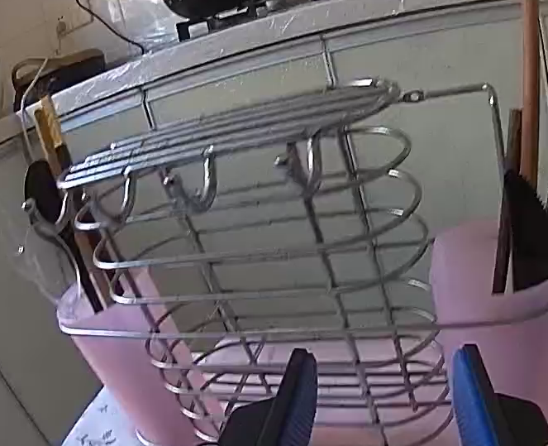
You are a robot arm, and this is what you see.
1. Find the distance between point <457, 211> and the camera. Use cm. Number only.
95.0
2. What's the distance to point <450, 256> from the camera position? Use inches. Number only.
7.7
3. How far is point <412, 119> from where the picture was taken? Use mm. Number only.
900
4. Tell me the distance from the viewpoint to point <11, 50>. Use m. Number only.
1.671
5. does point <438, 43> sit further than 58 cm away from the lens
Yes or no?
Yes
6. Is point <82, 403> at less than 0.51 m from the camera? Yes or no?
No
